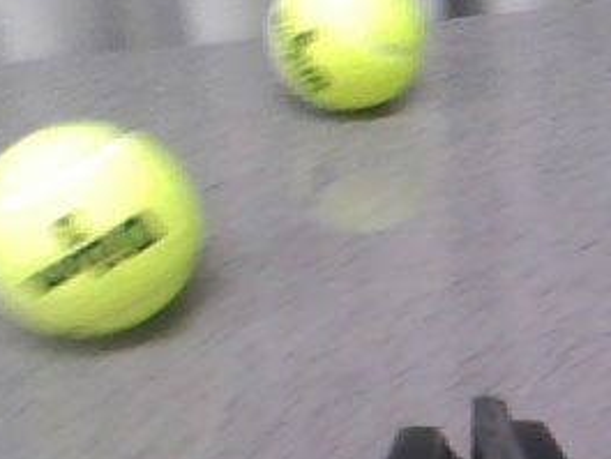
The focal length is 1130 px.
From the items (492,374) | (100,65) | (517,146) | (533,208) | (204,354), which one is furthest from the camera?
(100,65)

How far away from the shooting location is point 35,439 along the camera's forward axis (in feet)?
1.08

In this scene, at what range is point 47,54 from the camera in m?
0.60

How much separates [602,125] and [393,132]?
0.303 feet

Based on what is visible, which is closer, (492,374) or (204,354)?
(492,374)

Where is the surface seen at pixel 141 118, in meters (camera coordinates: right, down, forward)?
(-0.073, -0.050, 0.532)

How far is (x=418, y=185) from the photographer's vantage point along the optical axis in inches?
17.73

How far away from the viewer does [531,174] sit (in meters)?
0.45

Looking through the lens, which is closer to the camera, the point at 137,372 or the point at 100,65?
the point at 137,372

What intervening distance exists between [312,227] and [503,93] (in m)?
0.15

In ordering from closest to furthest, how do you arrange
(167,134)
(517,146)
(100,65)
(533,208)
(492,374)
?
(492,374) → (533,208) → (517,146) → (167,134) → (100,65)

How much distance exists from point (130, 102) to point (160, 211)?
0.718ft

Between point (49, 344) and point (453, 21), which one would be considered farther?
point (453, 21)

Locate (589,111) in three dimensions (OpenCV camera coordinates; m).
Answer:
(0.127, -0.053, 0.500)

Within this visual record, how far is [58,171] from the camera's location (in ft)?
1.10

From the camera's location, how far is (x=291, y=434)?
320mm

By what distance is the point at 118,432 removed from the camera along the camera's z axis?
0.33 meters

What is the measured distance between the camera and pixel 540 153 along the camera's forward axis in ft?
1.53

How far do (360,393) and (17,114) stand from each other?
280 millimetres

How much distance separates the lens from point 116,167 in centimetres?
34.0

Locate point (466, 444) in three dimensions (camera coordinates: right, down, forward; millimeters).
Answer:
(15, 20, 105)

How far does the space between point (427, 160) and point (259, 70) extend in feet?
0.46

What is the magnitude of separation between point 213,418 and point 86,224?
65 millimetres
